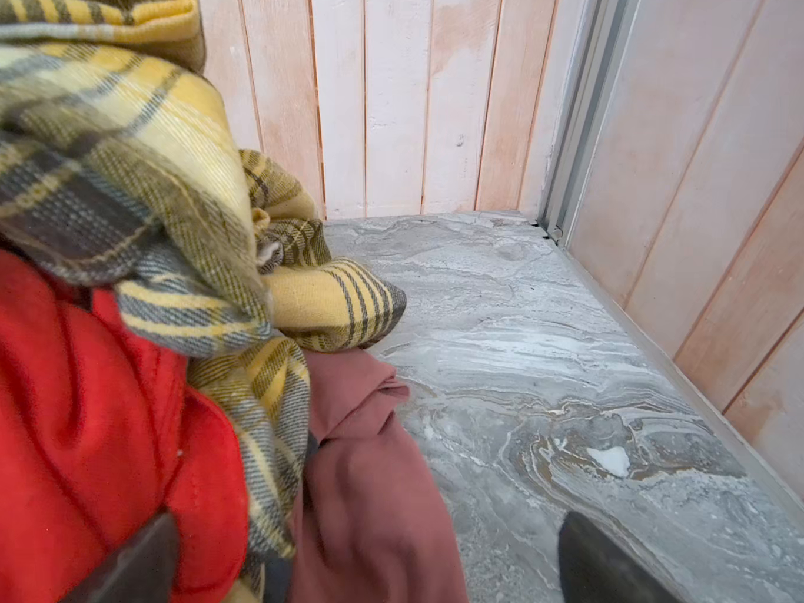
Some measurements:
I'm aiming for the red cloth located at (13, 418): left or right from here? left
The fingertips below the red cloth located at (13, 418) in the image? yes
